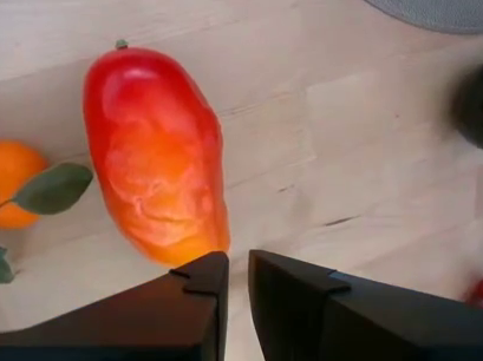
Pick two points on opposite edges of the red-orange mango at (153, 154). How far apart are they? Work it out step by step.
Actual size ~ 5.8 cm
Edge pixels: (94, 166), (222, 142)
Apparent size = sqrt((222 - 94)**2 + (166 - 142)**2) = 130 px
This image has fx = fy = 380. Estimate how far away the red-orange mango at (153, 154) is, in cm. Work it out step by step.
Depth = focal length * actual size / apparent size = 380 * 5.8 / 130 = 17.0 cm
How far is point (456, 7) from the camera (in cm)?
23.8
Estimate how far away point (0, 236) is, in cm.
19.3
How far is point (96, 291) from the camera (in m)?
0.221
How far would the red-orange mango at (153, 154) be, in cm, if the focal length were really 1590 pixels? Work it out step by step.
Depth = focal length * actual size / apparent size = 1590 * 5.8 / 130 = 70.9 cm
